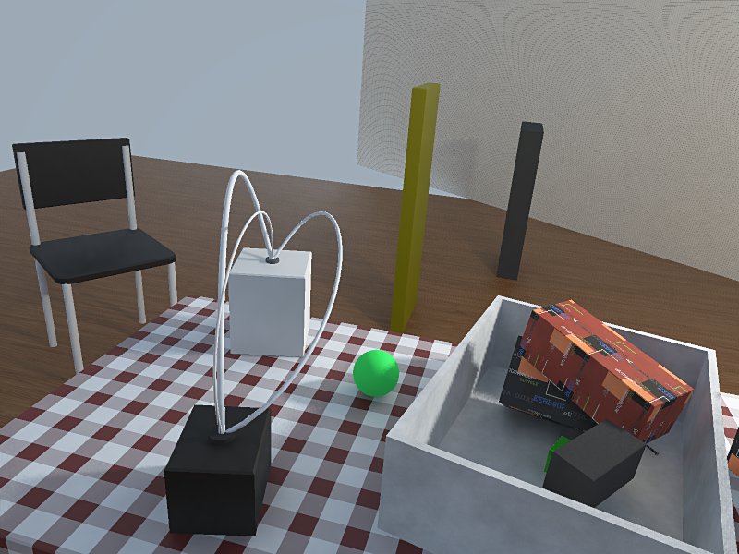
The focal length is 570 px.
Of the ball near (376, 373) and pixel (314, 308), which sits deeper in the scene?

pixel (314, 308)

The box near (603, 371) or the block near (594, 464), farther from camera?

the box

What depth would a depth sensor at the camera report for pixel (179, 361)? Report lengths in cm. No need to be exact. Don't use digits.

eighty-seven centimetres

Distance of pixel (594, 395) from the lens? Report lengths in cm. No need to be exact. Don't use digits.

sixty-seven centimetres

